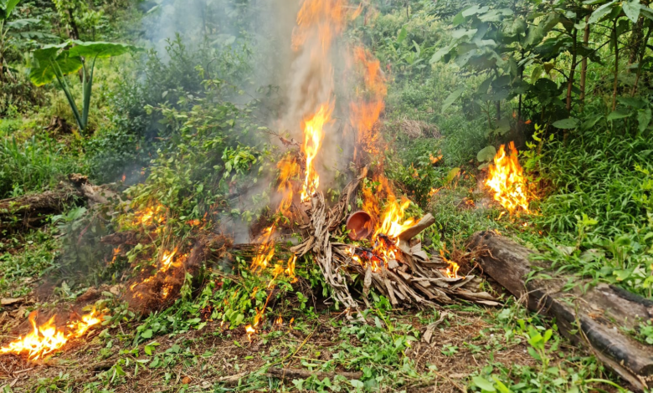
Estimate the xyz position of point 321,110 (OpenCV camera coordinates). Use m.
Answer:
(-0.07, -1.17, 5.24)

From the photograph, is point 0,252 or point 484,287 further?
point 0,252

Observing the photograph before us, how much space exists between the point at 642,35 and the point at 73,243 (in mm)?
7297

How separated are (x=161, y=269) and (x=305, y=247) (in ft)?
4.95

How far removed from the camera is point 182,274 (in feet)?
13.0

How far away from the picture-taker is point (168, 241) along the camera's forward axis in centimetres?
413

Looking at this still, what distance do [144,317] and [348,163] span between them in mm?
3034

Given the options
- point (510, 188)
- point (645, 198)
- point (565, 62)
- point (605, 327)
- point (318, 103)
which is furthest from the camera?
point (565, 62)

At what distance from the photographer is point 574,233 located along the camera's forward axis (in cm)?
380

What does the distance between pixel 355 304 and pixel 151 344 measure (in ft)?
5.97

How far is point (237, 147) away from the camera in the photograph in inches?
186

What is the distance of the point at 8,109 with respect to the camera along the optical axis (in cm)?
908

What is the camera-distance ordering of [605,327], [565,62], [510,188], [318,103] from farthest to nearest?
1. [565,62]
2. [318,103]
3. [510,188]
4. [605,327]

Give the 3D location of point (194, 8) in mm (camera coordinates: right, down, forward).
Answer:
(-2574, -3669, 7484)

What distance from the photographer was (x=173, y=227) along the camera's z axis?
425cm

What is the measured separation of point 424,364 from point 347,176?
2.76 m

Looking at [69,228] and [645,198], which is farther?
[69,228]

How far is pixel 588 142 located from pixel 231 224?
440 cm

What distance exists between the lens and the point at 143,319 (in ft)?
12.2

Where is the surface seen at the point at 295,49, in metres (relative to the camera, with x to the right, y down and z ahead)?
(-0.47, -2.22, 5.80)

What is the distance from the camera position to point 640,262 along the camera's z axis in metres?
3.06

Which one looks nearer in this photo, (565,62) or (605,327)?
(605,327)

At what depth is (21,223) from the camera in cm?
570
